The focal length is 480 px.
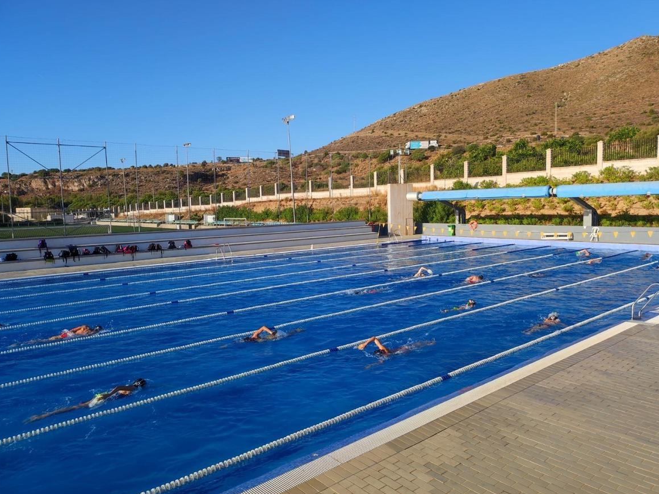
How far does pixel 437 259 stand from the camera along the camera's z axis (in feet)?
60.7

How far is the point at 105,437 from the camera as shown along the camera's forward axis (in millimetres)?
5336

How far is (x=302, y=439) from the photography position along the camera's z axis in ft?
16.8

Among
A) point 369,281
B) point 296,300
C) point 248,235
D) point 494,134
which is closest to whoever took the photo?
point 296,300

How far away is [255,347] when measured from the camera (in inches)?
328

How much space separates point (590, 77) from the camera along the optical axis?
65512 millimetres

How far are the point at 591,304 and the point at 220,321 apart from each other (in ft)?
26.9

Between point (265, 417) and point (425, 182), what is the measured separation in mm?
29250

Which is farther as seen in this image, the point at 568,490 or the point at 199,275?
the point at 199,275

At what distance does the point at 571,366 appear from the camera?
232 inches

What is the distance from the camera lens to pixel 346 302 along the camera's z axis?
1172 cm

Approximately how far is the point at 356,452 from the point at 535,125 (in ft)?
204

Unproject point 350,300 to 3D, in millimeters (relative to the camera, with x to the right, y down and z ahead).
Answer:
(521, 1321, 11887)

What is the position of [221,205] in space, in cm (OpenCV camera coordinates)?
(-908, -349, 4041)

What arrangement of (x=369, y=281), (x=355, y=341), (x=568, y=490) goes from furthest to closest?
1. (x=369, y=281)
2. (x=355, y=341)
3. (x=568, y=490)

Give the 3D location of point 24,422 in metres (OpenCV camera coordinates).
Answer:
(-3.60, 2.07, 5.68)

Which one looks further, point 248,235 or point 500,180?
point 500,180

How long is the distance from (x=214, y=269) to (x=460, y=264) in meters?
8.84

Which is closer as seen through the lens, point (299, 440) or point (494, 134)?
point (299, 440)

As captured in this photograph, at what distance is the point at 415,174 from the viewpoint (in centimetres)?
3401

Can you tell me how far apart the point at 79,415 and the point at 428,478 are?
443 centimetres

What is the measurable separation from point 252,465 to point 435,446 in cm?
180

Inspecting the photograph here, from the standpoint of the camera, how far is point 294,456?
4774 millimetres
